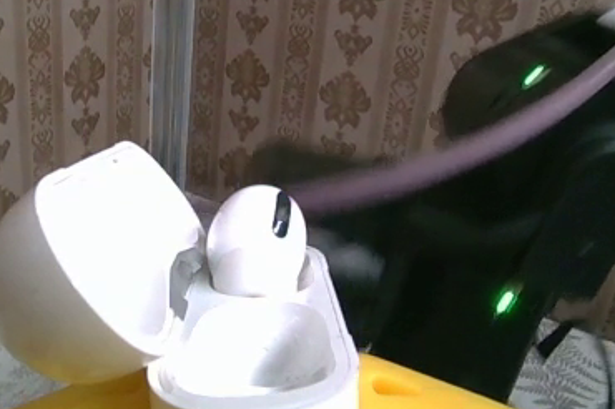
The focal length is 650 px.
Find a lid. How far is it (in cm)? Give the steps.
Pixel: (85, 255)
Endpoints: (26, 196), (166, 346)
Size in the image = √((166 - 26)² + (346 - 196)²) = 205 px
Physical size ≈ 2.0 cm
Depth = focal length × physical size / size in the image = 650 × 2.0 / 205 = 6.3 cm
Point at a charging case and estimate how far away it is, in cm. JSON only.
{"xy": [97, 290], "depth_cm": 5.8}
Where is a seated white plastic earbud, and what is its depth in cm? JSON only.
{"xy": [256, 240], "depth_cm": 7.9}
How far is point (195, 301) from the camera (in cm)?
7.4
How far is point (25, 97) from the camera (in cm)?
72.8
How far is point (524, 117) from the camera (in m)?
0.197
